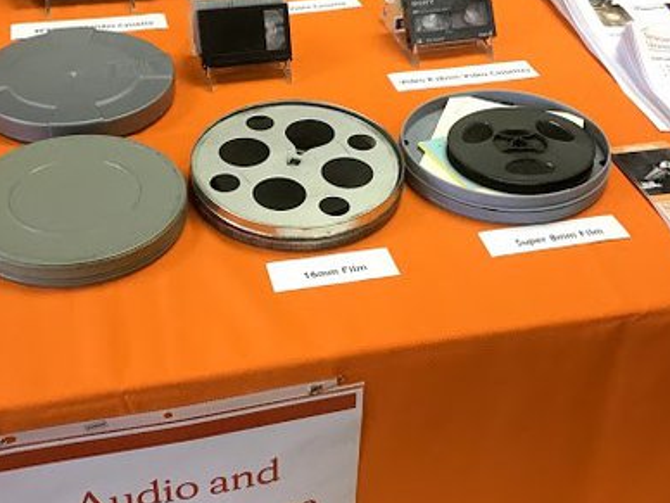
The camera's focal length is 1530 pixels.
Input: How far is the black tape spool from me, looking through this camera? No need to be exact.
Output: 1.3m
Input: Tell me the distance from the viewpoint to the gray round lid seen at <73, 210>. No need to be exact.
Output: 1.2m
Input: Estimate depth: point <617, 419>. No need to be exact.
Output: 1.2m
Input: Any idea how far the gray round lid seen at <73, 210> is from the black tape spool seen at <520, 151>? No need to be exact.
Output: 0.4m
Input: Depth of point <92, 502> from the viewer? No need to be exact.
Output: 1.2m
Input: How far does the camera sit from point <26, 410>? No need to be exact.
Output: 1.1m
